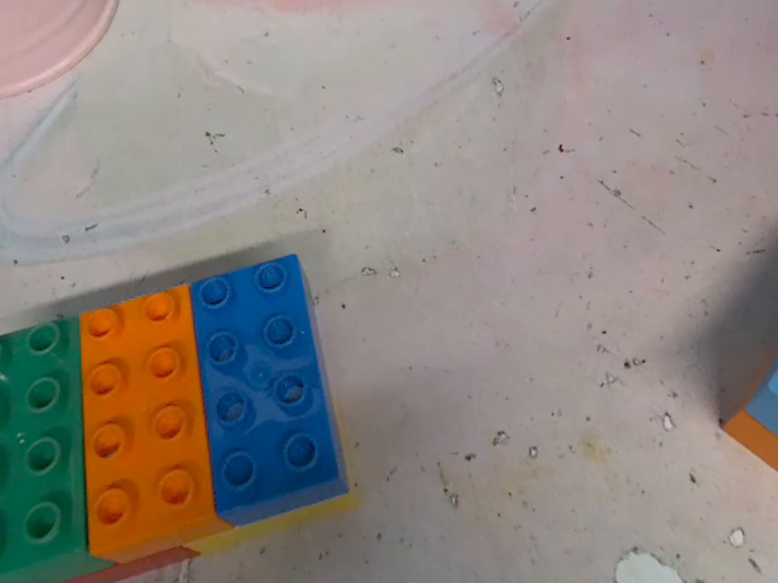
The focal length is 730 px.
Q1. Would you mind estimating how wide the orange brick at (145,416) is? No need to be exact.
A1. 30 millimeters.

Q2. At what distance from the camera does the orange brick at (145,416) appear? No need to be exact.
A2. 198 millimeters.

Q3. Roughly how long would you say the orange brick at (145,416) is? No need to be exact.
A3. 65 millimeters.

